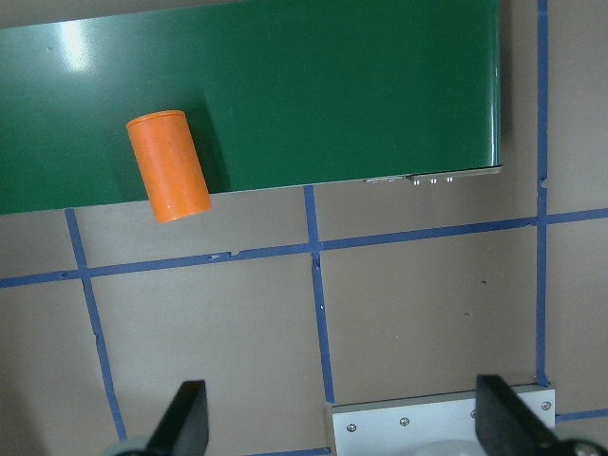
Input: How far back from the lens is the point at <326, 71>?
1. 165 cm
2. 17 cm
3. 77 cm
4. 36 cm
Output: 4. 36 cm
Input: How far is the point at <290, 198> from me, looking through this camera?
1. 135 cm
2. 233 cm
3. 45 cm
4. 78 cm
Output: 3. 45 cm
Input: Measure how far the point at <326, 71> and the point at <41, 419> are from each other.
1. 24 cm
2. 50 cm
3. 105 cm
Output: 2. 50 cm
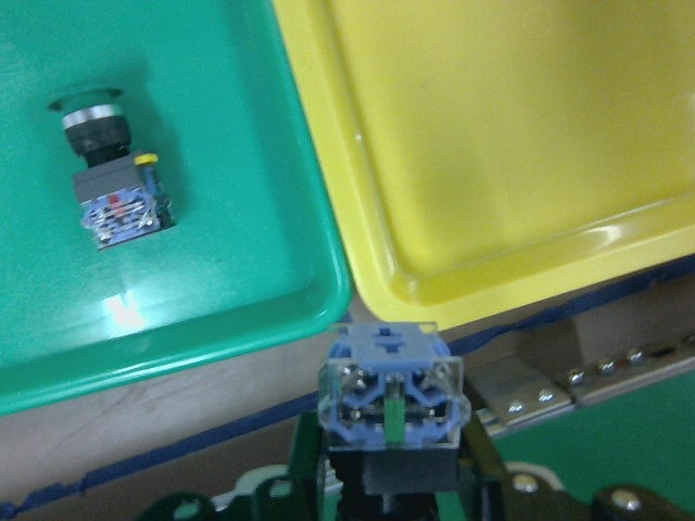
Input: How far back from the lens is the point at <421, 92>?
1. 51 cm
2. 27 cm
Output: 2. 27 cm
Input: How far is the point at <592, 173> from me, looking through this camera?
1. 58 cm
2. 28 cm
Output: 2. 28 cm
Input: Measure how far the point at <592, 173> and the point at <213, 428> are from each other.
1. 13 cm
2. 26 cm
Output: 2. 26 cm
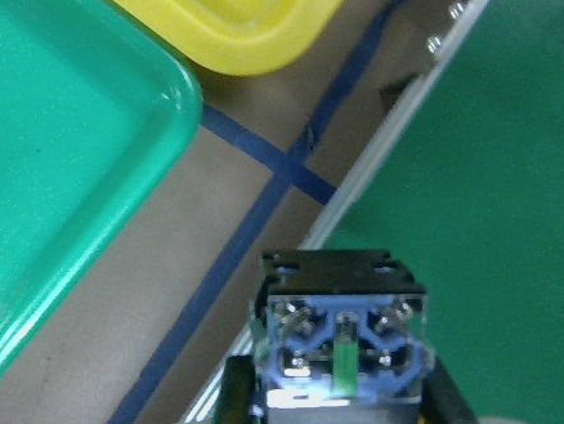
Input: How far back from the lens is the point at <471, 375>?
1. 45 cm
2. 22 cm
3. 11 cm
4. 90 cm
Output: 2. 22 cm
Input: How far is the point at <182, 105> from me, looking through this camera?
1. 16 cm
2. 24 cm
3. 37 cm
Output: 2. 24 cm
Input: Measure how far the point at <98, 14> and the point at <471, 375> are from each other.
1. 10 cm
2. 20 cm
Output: 2. 20 cm
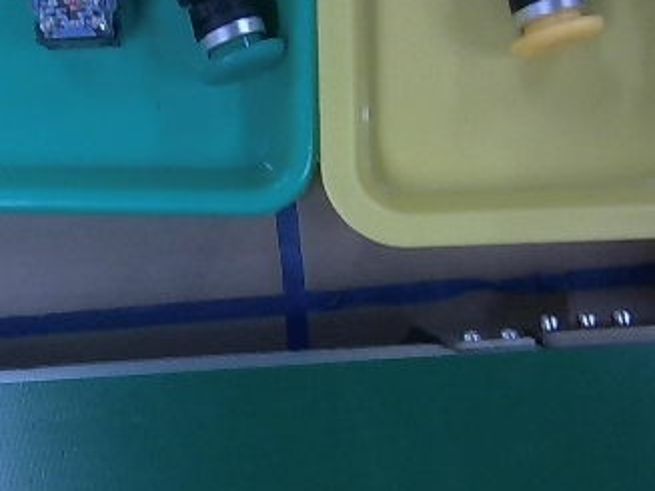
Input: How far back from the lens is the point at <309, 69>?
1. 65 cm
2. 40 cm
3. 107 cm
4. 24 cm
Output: 2. 40 cm
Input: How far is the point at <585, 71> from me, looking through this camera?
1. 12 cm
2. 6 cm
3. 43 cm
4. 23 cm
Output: 3. 43 cm
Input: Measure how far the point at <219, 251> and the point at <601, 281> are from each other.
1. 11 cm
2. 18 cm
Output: 2. 18 cm
